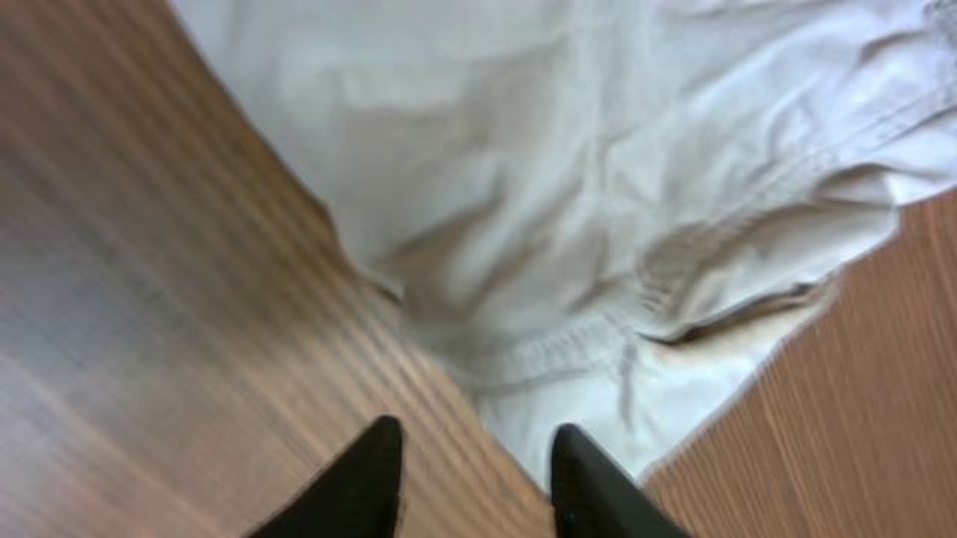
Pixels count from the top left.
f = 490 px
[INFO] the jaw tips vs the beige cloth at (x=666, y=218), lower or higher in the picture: lower
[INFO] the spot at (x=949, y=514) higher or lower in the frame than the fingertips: lower
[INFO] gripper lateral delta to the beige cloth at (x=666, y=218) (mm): 66 to the right
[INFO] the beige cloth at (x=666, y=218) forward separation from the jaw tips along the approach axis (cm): 9.1
